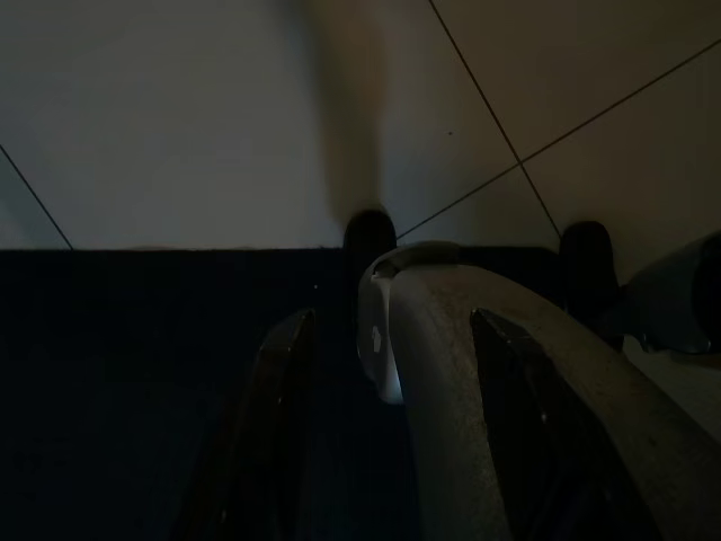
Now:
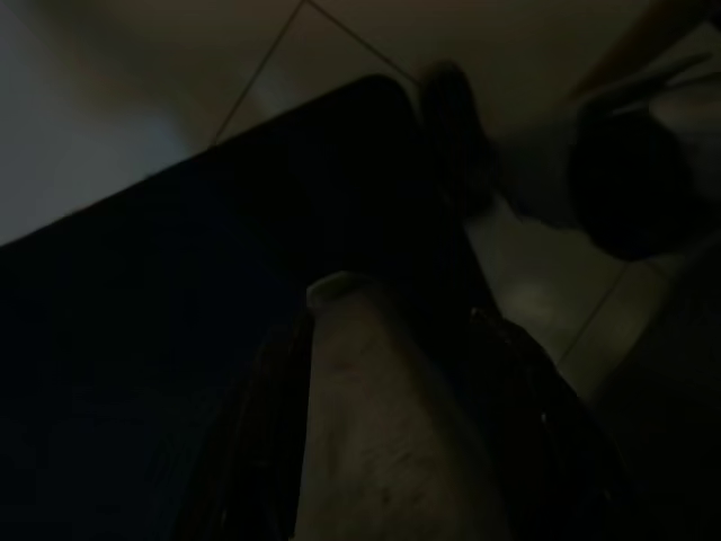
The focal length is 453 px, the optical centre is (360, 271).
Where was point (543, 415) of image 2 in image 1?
on the gripper
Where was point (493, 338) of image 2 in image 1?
on the gripper
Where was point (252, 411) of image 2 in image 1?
on the gripper
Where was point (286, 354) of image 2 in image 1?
on the gripper
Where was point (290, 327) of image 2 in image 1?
on the gripper
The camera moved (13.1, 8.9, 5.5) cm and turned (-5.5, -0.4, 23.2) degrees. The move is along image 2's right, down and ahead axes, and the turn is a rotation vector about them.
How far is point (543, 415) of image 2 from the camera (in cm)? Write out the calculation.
Match in image 1: it moves with the camera, so can't triangulate
Depth ≈ 7.5 cm
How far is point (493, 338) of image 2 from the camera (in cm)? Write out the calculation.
Match in image 1: it moves with the camera, so can't triangulate
Depth ≈ 9.6 cm
